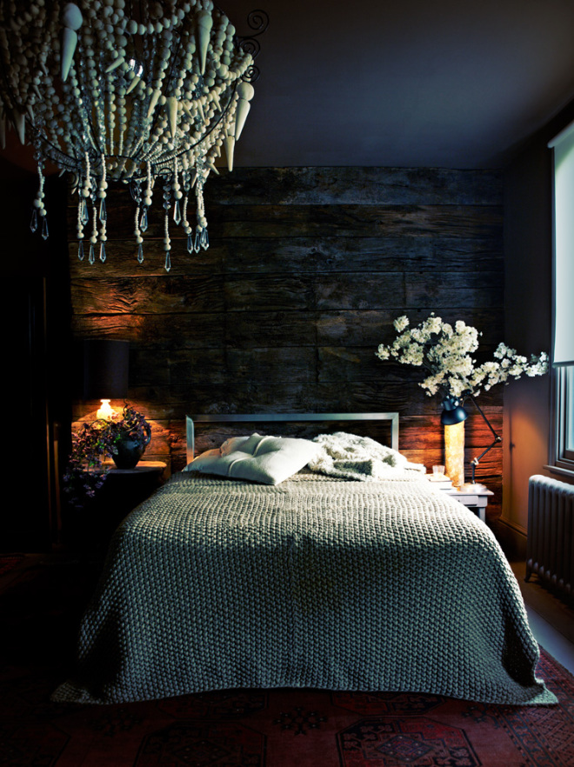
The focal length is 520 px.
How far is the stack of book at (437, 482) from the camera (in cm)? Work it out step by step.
Endpoints: (428, 480), (451, 480)
Real span ≈ 14.0 cm
Apparent span = 451 − 428 = 23 px
Distance from the camera = focal length × real span ÷ apparent span = 520 × 14.0 ÷ 23 = 316.5 cm
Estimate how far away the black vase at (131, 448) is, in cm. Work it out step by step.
Endpoints: (149, 433), (117, 468)
Real span ≈ 30.1 cm
Apparent span = √((149 − 117)² + (468 − 433)²) = 47 px
Distance from the camera = focal length × real span ÷ apparent span = 520 × 30.1 ÷ 47 = 333.0 cm
